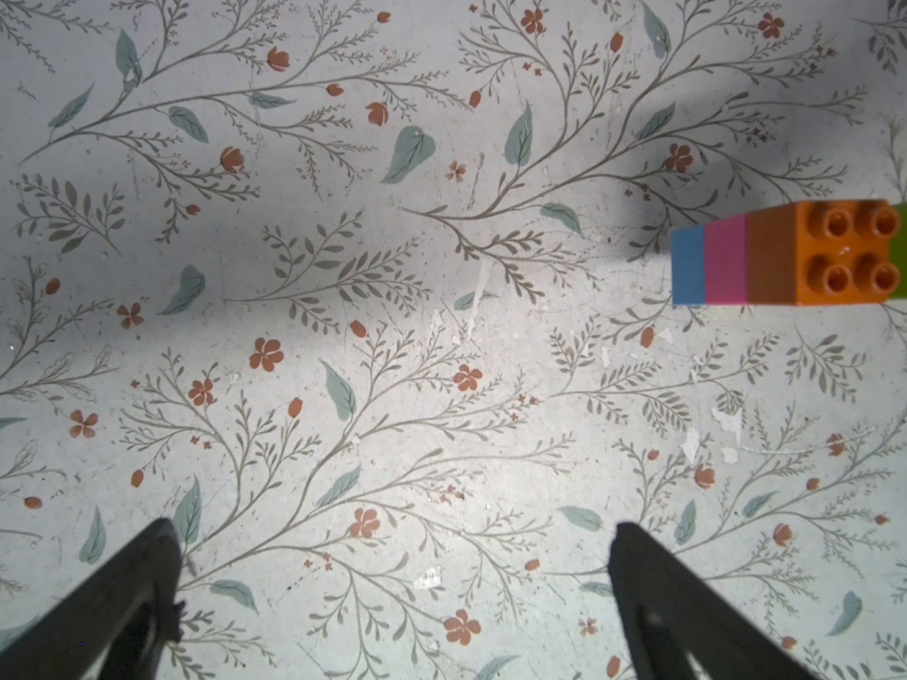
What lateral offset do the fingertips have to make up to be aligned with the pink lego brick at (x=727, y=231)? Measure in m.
right by 0.122
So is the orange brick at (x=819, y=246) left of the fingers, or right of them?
right
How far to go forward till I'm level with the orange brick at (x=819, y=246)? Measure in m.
0.064
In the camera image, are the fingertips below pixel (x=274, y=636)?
no
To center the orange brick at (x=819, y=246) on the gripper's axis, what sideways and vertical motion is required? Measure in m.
right by 0.131, up by 0.045
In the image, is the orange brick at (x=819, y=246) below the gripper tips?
no
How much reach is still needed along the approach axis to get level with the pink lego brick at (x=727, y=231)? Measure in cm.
9.3
